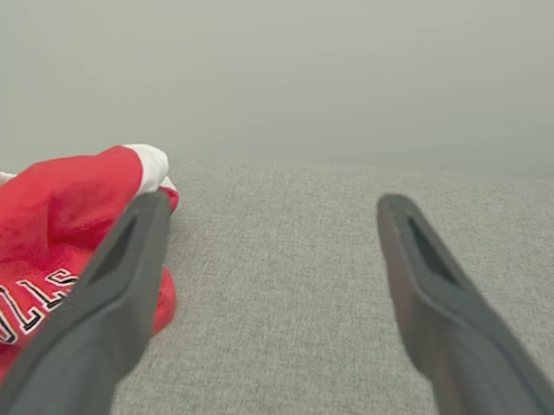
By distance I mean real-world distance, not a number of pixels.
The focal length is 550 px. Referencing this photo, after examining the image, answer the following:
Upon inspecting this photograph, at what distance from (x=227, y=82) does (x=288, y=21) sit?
11.9 centimetres

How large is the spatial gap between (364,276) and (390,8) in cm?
44.4

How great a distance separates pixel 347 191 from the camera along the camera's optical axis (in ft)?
1.299

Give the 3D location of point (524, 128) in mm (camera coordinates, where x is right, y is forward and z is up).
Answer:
(314, 677, 100)

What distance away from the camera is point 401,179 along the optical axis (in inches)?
16.18

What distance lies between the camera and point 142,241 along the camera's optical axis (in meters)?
0.091

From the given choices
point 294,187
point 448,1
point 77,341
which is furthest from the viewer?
point 448,1

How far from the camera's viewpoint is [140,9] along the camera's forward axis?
70.6 cm

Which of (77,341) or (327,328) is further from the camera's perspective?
(327,328)

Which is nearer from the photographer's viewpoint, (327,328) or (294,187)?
(327,328)

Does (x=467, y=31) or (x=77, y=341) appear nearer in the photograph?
(x=77, y=341)

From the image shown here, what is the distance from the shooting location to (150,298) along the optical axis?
0.293ft

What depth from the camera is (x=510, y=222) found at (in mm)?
350

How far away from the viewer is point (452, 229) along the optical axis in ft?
1.127

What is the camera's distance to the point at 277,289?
0.973 ft

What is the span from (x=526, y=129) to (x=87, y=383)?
704mm

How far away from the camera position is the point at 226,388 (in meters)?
0.242

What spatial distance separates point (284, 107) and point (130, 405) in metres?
0.548

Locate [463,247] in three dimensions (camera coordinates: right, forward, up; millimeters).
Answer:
(112, 324, -24)

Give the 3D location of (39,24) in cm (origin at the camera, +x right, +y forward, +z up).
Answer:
(-32.9, 74.8, 25.5)

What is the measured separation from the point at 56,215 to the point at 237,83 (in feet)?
1.670

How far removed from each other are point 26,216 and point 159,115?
55.9 cm

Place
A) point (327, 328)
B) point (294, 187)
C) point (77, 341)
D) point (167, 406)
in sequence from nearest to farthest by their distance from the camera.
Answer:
1. point (77, 341)
2. point (167, 406)
3. point (327, 328)
4. point (294, 187)
